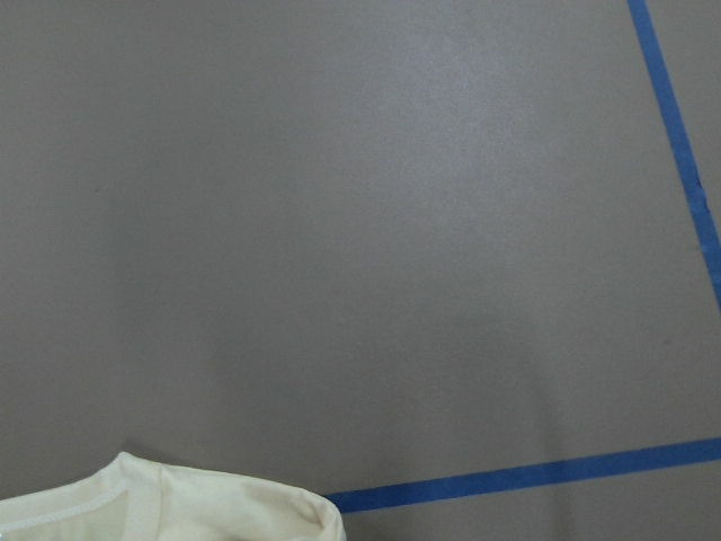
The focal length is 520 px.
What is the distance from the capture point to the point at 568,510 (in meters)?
0.244

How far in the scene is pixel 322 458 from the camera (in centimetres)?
25.9

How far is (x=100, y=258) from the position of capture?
29.3cm

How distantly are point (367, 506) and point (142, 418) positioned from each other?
0.124 metres

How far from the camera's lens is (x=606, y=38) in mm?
294

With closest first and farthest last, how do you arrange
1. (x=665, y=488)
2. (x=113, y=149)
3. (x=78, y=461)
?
(x=665, y=488) < (x=78, y=461) < (x=113, y=149)

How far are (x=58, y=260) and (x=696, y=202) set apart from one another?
0.348m

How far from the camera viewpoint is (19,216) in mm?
304

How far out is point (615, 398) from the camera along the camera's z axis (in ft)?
0.828

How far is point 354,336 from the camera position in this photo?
0.887ft

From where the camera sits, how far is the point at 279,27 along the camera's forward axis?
1.037ft

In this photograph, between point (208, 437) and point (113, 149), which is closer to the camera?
point (208, 437)

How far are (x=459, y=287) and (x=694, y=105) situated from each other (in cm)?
16.3

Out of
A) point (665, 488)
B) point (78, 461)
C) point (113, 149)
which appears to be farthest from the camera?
point (113, 149)

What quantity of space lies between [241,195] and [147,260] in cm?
6.4

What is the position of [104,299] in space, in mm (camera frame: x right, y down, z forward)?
(-142, 17, 287)

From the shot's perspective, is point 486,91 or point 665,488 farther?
point 486,91

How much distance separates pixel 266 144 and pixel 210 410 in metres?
0.149

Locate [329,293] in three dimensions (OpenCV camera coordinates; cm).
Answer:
(-1.7, 1.3, 27.6)

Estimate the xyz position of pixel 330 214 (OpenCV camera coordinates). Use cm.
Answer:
(-1.7, -3.0, 28.6)

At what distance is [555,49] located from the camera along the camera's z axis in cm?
29.6

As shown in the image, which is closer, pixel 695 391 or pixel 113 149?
pixel 695 391

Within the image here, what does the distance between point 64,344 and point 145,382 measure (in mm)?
52
